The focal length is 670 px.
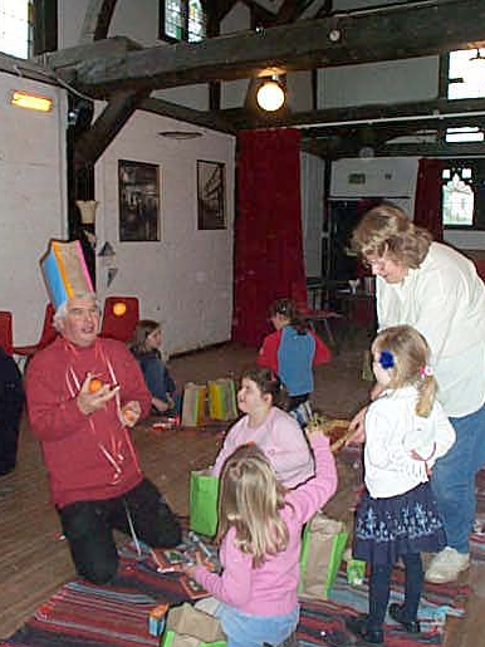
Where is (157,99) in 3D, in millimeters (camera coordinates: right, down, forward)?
(-1003, -2645, 7932)

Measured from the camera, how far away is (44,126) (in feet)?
20.8

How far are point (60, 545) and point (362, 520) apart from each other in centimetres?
162

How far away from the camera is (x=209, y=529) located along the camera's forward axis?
11.0 ft

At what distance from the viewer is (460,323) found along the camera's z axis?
273 cm

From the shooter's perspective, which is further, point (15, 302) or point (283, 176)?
point (283, 176)

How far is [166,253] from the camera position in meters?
8.32

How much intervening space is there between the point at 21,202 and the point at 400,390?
474cm

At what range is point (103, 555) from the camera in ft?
9.54

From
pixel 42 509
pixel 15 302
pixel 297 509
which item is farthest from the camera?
pixel 15 302

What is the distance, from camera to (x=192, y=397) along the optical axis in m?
5.34

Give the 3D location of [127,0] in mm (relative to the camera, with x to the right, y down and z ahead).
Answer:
(-1266, -3554, 7374)

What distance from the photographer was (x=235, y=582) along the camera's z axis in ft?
7.00

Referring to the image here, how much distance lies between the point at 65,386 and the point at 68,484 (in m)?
0.44

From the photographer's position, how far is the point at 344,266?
1312 centimetres

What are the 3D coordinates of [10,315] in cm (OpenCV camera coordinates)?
(-191, -6, 551)

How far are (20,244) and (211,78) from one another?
7.51 ft

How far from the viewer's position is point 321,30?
5222 millimetres

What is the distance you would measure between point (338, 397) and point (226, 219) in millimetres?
4019

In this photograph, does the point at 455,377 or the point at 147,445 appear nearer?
the point at 455,377

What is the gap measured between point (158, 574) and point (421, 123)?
8.43m

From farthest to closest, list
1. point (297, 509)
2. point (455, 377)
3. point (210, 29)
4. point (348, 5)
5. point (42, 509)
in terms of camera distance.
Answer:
point (348, 5) > point (210, 29) > point (42, 509) > point (455, 377) > point (297, 509)

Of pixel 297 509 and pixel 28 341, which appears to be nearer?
pixel 297 509
